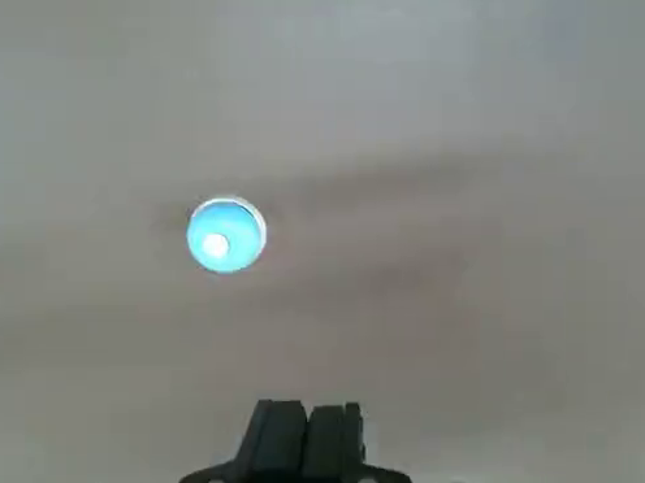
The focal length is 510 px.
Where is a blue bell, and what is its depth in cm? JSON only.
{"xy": [225, 230], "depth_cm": 39.5}
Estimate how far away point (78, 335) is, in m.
0.47
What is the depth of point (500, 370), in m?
0.46
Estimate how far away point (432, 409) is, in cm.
48.1
